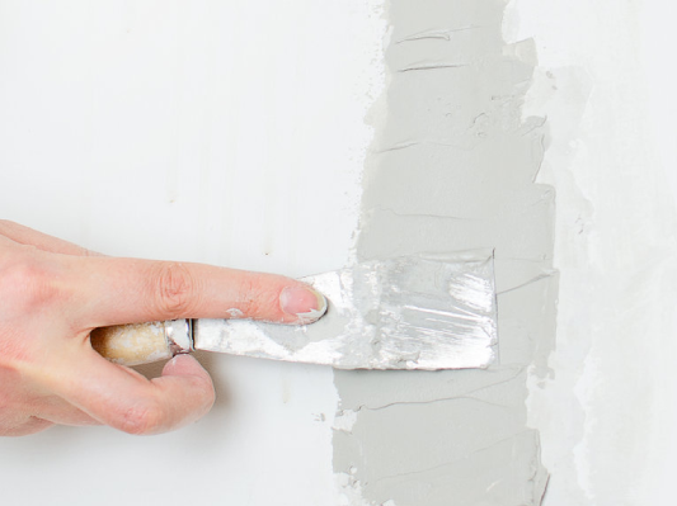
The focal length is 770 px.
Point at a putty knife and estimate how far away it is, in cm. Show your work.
Position in the image: (355, 322)
Opposite edges: (95, 349), (496, 303)
Size in the image = √((496 - 95)² + (349 - 303)²) = 404 px
True size ≈ 13.8 cm
Distance from the camera = focal length × true size / size in the image = 770 × 13.8 / 404 = 26.3 cm
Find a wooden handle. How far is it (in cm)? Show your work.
Position in the image: (132, 343)
Opposite edges: (92, 343), (168, 344)
Size in the image = √((168 - 92)² + (344 - 343)²) = 76 px
True size ≈ 2.5 cm
Distance from the camera = focal length × true size / size in the image = 770 × 2.5 / 76 = 25.3 cm
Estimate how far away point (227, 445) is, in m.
0.285
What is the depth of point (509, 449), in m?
0.263
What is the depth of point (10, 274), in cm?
23.3
